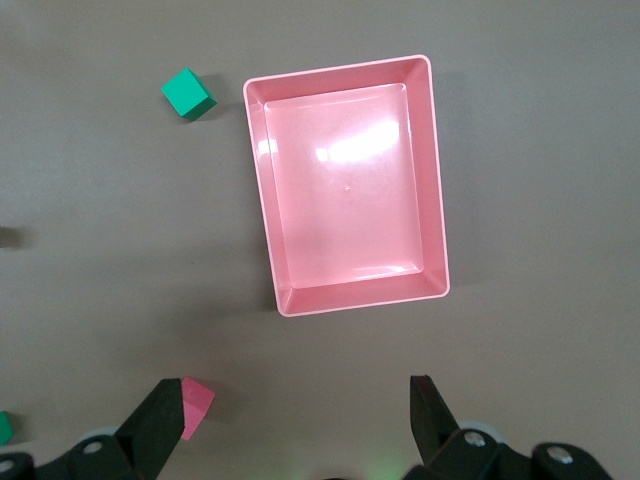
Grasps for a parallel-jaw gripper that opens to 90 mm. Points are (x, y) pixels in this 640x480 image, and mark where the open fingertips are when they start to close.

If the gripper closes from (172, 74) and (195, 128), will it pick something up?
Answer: Yes

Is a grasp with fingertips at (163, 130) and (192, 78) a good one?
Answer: No

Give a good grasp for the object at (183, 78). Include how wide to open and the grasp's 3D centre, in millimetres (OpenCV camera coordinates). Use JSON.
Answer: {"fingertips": [[173, 110], [211, 82]], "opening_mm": 71, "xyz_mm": [-191, -214, 567]}

